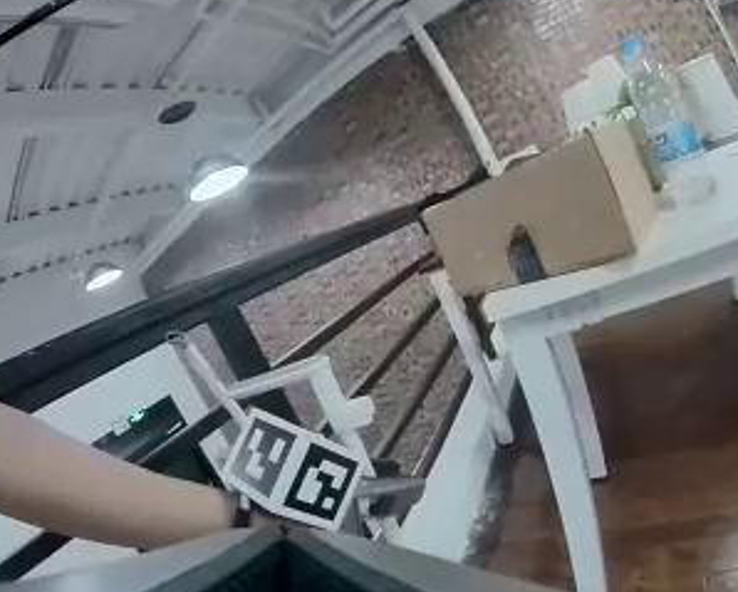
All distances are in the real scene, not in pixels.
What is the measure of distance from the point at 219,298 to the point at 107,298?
16.055ft

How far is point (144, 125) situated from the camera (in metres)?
2.594

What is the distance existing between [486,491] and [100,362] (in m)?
1.168

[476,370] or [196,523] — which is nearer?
[196,523]

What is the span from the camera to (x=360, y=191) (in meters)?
3.432

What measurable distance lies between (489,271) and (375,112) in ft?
10.214

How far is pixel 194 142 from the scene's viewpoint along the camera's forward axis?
3.428m

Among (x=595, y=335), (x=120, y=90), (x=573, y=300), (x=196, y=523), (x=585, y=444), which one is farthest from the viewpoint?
(x=120, y=90)

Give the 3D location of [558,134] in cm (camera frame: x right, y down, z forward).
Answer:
(140.3, -118.6, 266.9)

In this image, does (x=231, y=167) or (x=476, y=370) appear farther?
(x=231, y=167)

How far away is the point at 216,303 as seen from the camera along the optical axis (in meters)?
0.556

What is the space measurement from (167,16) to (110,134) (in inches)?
47.53

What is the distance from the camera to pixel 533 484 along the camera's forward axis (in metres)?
1.068

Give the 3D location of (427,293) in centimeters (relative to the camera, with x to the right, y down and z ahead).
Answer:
(50.9, -2.5, 334.3)

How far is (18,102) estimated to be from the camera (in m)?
1.636

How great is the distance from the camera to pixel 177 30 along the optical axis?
2.176 meters

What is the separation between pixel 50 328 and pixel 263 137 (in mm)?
3385

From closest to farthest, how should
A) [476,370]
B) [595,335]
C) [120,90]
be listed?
[476,370] < [595,335] < [120,90]

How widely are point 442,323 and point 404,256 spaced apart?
671 mm

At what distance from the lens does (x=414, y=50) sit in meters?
2.932

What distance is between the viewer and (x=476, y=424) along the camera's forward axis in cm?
132.3

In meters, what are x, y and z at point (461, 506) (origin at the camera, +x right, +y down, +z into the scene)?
(0.297, 0.609, 1.014)

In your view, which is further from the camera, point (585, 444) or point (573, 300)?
point (585, 444)
